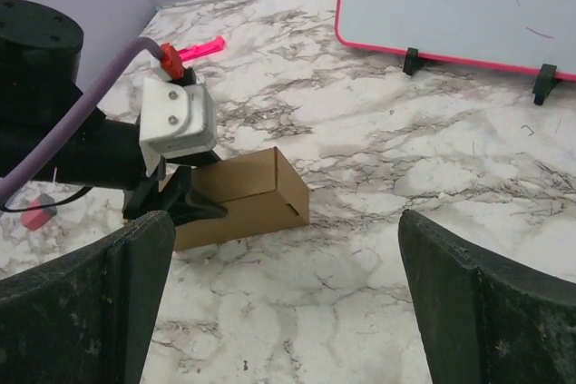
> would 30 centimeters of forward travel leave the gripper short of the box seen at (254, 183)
No
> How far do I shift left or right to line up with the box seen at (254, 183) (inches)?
From here, 1.5 inches to the left.
